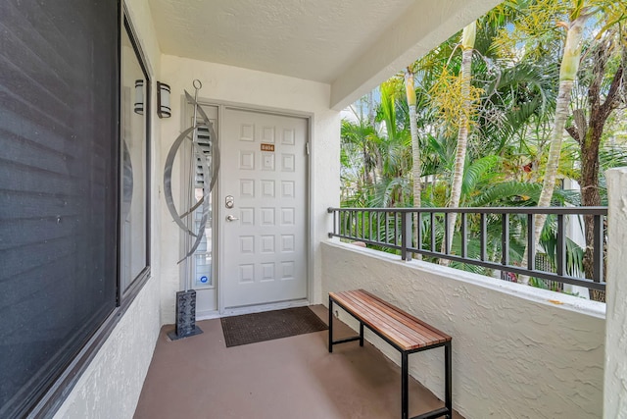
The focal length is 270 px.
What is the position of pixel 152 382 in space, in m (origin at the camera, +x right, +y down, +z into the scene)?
(-1.02, 1.09, 1.70)

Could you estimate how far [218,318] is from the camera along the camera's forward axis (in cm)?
265

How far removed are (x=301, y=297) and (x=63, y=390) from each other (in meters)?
2.46

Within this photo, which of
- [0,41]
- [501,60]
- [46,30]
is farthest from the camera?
[501,60]

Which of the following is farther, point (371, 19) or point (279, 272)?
point (279, 272)

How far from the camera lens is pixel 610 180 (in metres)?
0.62

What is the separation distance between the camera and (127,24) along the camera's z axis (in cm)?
140

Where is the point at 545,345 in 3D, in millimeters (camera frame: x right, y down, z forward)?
(947, 557, 1101)

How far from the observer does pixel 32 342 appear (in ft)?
1.98

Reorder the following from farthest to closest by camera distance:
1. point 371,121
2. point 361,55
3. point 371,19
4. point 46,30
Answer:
point 371,121 > point 361,55 > point 371,19 > point 46,30

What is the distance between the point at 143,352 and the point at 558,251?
230 cm

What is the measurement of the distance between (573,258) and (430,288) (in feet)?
6.43

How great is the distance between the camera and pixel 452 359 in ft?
4.86

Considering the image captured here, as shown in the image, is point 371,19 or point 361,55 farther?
point 361,55

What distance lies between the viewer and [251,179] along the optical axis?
9.29 feet

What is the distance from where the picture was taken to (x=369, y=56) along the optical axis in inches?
96.3

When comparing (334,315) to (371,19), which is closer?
(371,19)

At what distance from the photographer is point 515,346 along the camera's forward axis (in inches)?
47.1

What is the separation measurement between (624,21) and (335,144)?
2.60 metres

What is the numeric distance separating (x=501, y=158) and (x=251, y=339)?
10.7ft

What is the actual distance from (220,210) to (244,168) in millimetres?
496

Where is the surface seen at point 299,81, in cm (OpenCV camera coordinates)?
(-16, -141, 298)

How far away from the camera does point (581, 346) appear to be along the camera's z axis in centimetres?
100
